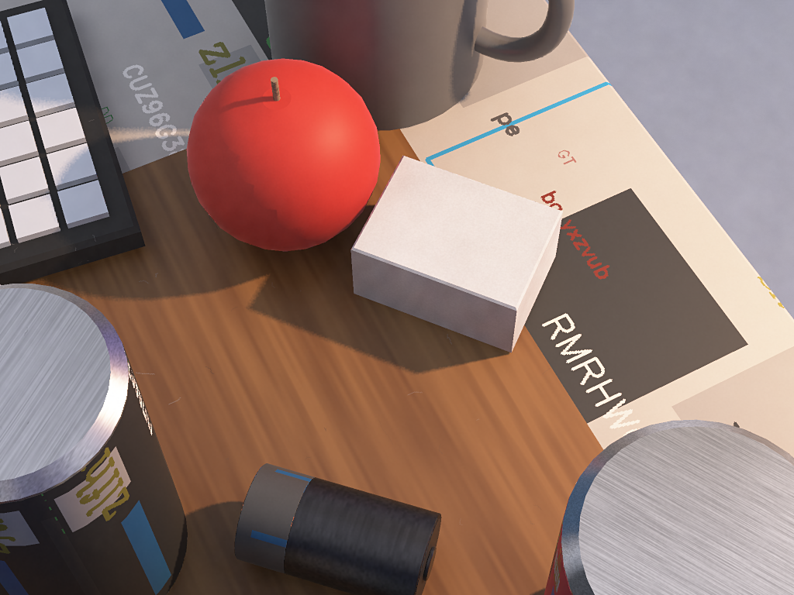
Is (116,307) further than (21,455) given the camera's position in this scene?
Yes

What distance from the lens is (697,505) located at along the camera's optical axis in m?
0.356

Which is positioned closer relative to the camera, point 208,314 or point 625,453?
point 625,453

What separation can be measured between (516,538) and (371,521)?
59mm

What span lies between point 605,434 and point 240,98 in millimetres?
176

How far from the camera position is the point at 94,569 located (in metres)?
0.401

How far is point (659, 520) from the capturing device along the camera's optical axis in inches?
13.92

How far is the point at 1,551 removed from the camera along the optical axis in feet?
1.244

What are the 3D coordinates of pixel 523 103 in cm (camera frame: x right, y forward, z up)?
(5.2, 56.7, 8.0)

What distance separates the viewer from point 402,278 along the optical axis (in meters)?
0.494

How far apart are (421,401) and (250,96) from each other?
0.125 meters

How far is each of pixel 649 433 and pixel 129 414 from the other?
0.458ft

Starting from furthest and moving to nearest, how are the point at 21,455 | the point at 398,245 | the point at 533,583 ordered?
1. the point at 398,245
2. the point at 533,583
3. the point at 21,455

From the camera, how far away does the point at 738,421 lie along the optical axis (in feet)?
1.608

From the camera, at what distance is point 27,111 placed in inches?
21.59

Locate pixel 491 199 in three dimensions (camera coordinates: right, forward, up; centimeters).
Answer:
(3.5, 50.2, 3.6)

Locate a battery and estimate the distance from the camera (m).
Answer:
[336,534], 0.435 m

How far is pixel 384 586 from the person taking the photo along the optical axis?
434 millimetres
